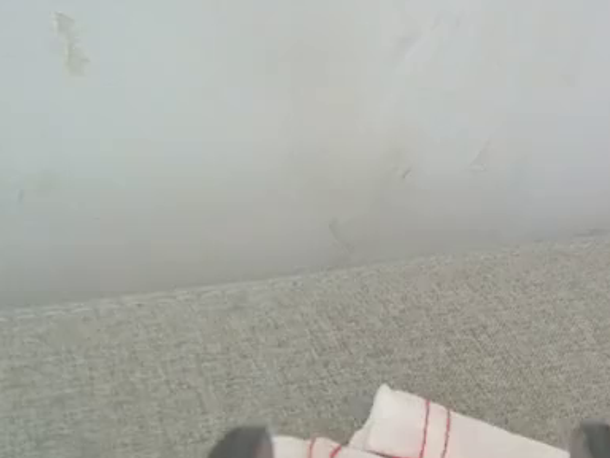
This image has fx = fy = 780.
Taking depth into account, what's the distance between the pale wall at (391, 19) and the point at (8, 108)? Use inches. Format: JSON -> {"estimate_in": 4.9}
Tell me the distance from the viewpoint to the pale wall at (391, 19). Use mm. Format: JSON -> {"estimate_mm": 275}
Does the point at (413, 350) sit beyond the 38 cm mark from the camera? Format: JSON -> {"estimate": false}
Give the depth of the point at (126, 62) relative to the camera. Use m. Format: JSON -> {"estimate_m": 0.272}
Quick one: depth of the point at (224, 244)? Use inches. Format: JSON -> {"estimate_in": 13.3}
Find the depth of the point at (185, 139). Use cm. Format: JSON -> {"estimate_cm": 29.8}
